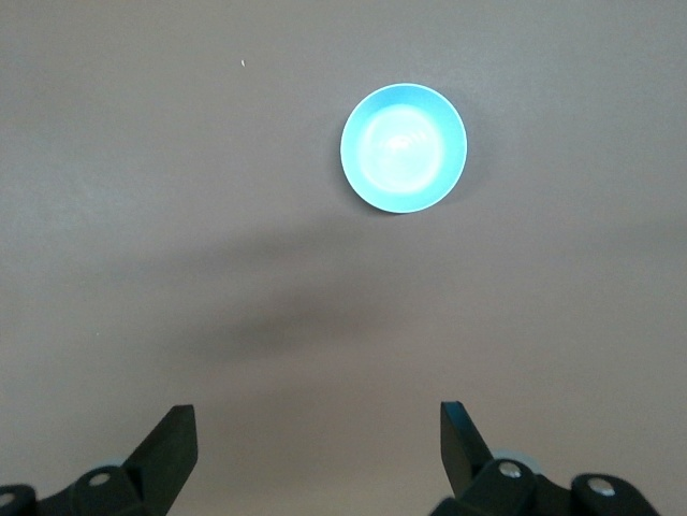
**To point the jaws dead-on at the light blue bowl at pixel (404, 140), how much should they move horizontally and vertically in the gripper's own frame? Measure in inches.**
2.9 inches right, 5.9 inches up.

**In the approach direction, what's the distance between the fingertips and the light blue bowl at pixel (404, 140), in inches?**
11.0 inches.

